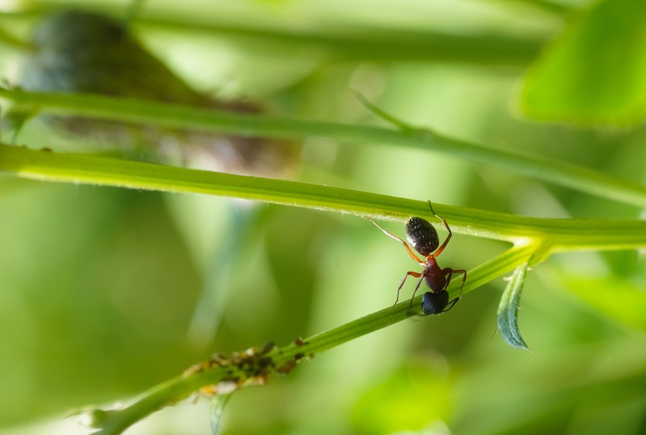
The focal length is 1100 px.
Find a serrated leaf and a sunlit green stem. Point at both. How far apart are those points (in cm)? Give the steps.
Serrated leaf: at (512, 309), depth ~ 9.6 cm
Sunlit green stem: at (307, 344), depth ~ 9.1 cm
Difference in the image plane ~ 1.8 cm
Depth difference = 9.6 - 9.1 = 0.5 cm
Total distance = sqrt(difference in the image plane**2 + depth difference**2) = sqrt(1.8**2 + 0.5**2) = 1.9 cm
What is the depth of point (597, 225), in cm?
10.2
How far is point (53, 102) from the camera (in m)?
0.112
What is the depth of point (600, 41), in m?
0.140
